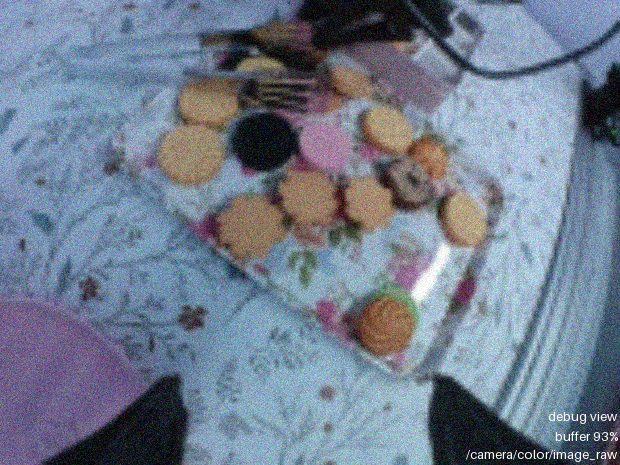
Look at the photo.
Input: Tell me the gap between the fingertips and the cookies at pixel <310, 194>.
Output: Something like 0.154 m.
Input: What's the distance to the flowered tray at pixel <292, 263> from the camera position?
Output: 0.226 m.
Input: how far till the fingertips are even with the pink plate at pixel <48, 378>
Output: About 0.036 m.
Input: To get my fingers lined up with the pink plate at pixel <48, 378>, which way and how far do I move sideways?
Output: Roughly 0.172 m to the left for the pink plate at pixel <48, 378>.
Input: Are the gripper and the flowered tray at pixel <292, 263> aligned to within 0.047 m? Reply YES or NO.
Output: YES
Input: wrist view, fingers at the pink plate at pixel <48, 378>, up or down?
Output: Down, toward the pink plate at pixel <48, 378>.
